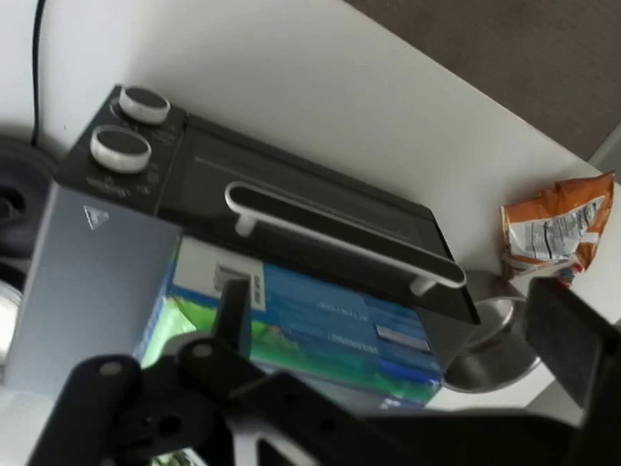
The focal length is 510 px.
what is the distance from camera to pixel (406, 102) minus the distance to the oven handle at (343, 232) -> 0.16 m.
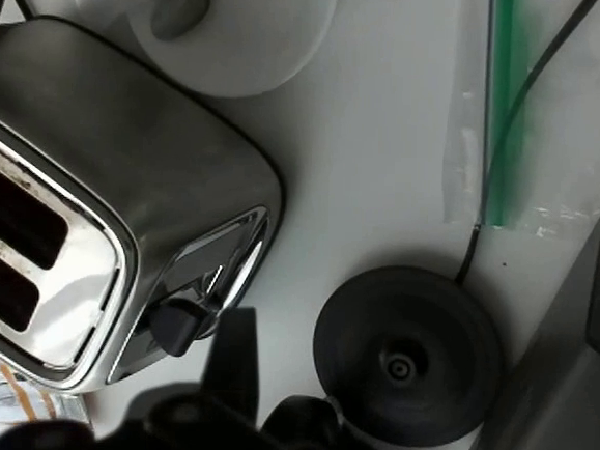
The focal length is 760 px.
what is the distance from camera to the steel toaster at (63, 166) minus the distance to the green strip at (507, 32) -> -0.06 m.
